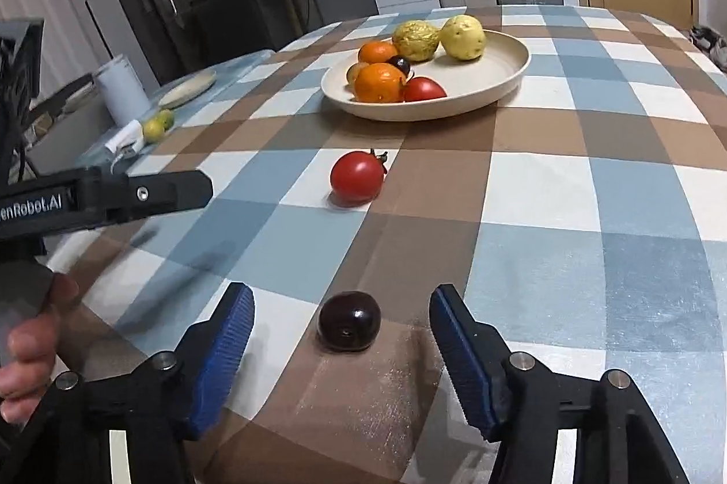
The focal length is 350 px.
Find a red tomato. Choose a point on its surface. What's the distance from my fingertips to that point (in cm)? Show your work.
Where the fingertips would meet: pixel (343, 302), depth ≈ 12.9 cm
Red tomato: pixel (357, 176), depth ≈ 20.1 cm
Forward = object depth - fingertip depth = 20.1 - 12.9 = 7.2 cm
Right of the fingertips ≈ 0.9 cm
Down from the fingertips ≈ -5.2 cm
Straight-line distance = √(forward² + right² + down²) = √(7.2² + 0.9² + (-5.2)²) = 8.9 cm
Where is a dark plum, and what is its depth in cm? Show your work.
Pixel: (351, 316)
Edge pixels: (317, 321), (380, 321)
Size in pixels = 380 - 317 = 63 px
Real size ≈ 2.6 cm
Distance from the camera = focal length × real size / size in pixels = 350 × 2.6 / 63 = 14.4 cm
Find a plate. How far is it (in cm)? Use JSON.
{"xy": [507, 65], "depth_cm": 29.6}
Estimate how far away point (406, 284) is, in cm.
16.2
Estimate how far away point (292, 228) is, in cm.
21.7
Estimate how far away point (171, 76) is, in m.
2.624
